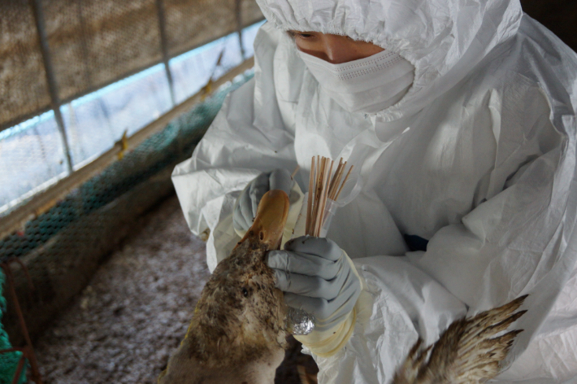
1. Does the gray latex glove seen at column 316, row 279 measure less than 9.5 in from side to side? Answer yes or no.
yes
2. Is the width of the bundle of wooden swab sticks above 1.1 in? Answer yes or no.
yes
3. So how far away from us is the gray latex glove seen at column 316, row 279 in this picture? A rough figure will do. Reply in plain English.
That's 23 in.
